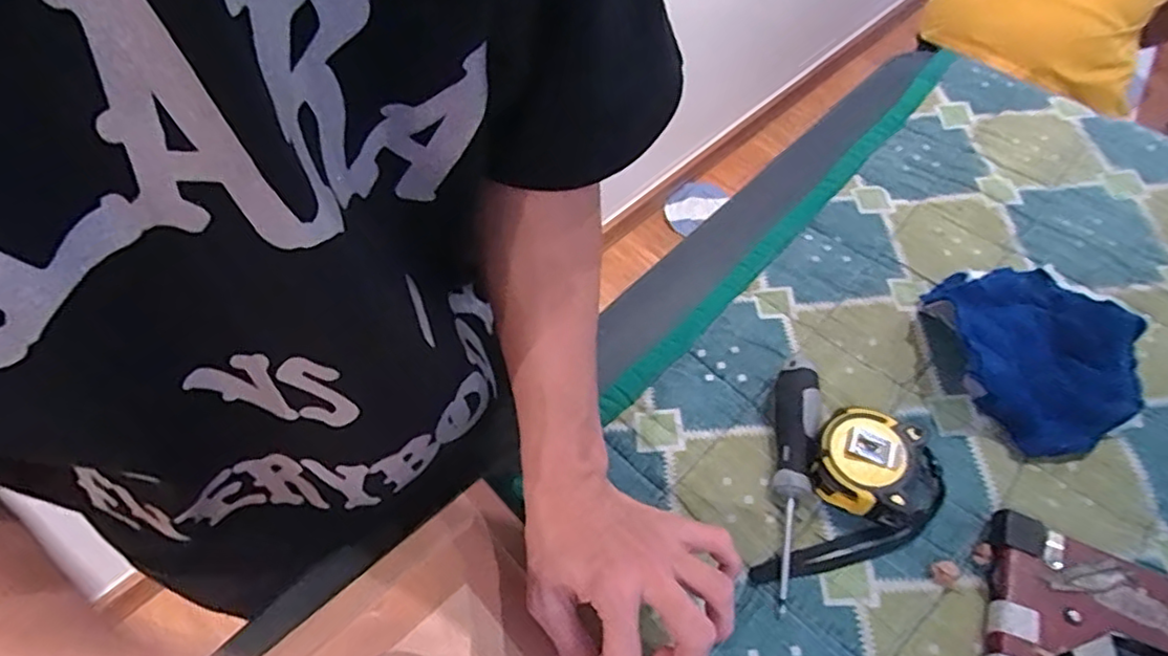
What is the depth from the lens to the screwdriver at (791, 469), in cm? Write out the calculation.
Opposite edges: (790, 359), (785, 611)
Real span parallel to the image plane ≈ 16.8 cm
Span in pixels = √((790 - 785)² + (611 - 359)²) = 252 px
Focal length ≈ 650 px
Depth = focal length × real span / span in pixels = 650 × 16.8 / 252 = 43.3 cm
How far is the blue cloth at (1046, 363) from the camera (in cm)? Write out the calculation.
Opposite edges: (923, 321), (1146, 322)
Real span parallel to the image plane ≈ 16.1 cm
Span in pixels = √((1146 - 923)² + (322 - 321)²) = 223 px
Depth = focal length × real span / span in pixels = 650 × 16.1 / 223 = 46.9 cm
